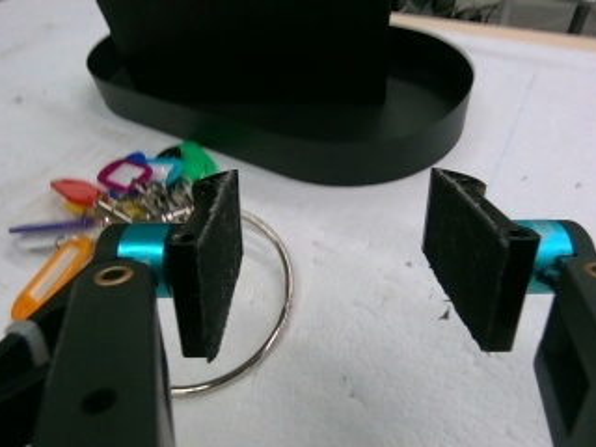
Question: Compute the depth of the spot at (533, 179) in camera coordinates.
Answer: That's 8.5 in.

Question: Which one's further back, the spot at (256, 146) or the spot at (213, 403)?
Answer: The more distant is the spot at (256, 146).

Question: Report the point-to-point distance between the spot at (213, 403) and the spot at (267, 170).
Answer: It comes to 5.3 in.

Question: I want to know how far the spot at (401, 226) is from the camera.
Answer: The spot at (401, 226) sits about 7.9 in away.

